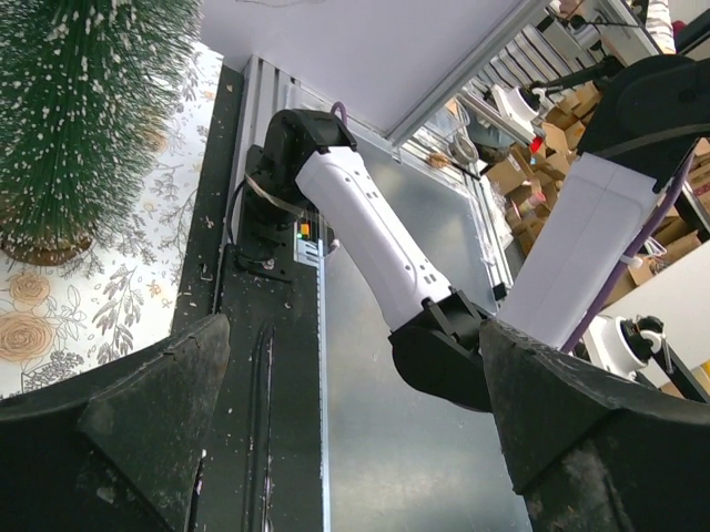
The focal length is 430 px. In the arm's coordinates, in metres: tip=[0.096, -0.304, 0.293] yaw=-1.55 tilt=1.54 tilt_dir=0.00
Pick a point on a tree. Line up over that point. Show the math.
Tree: pixel (92, 69)
Spot straight below the gripper: (136, 477)
Offset right in the image ≈ -0.111 m
Offset up in the image ≈ 0.090 m
Image right, in the arm's axes = (cos(yaw), sin(yaw)) = (cos(-1.55), sin(-1.55)) = (0.021, -1.000)
Image up, in the arm's axes = (-sin(yaw), cos(yaw)) = (1.000, 0.021)
Move = offset right · image right + offset up · image up = -0.111 · (0.021, -1.000) + 0.090 · (1.000, 0.021) = (0.088, 0.113) m
New position = tip + move = (0.096, -0.304) + (0.088, 0.113) = (0.184, -0.191) m
Distance to move = √(0.088² + 0.113²) = 0.143 m
Lined up before the move (within 0.02 m)? 0.143 ≥ 0.02, so no
